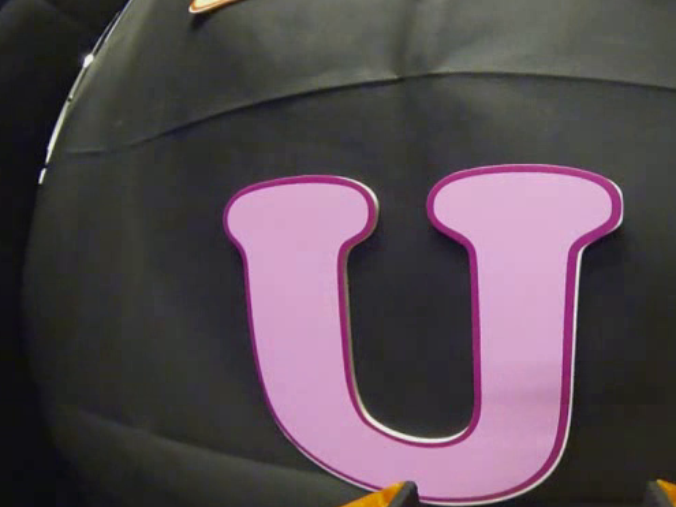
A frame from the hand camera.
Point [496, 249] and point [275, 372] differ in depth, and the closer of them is point [496, 249].
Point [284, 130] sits 13.8 inches from the camera.
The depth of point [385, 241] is 11.9 inches.
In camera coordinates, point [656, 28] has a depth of 8.5 inches.
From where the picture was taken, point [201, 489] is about 15.7 inches away.
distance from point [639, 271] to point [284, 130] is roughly 11.7 inches
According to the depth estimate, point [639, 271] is 8.5 inches from the camera.
